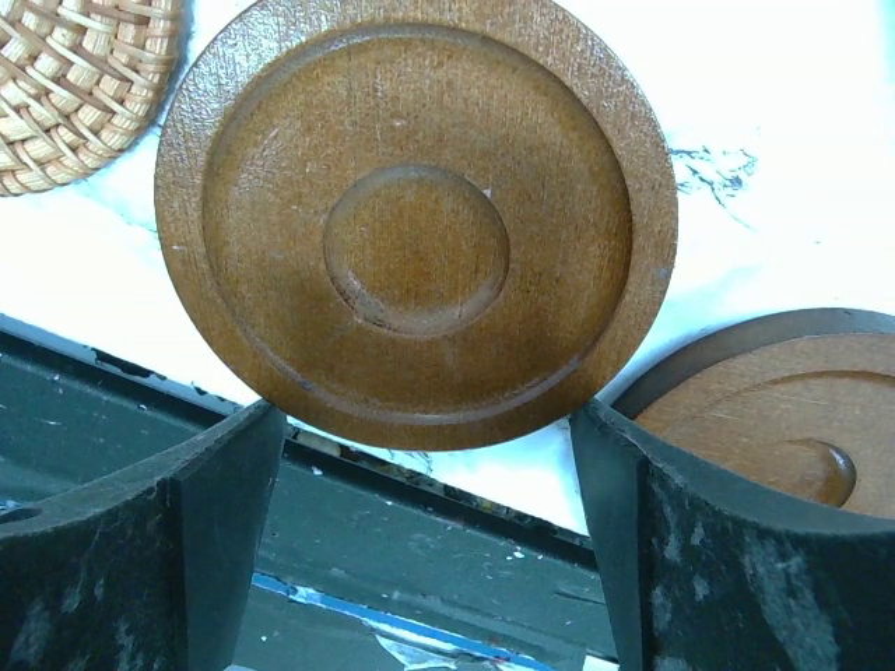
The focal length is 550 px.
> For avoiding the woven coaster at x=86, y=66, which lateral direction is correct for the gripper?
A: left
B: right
B
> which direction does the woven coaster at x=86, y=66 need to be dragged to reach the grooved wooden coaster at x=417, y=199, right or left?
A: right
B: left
A
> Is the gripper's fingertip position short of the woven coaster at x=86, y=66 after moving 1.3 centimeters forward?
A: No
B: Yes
B
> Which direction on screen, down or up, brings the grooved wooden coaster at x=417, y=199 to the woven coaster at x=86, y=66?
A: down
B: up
B
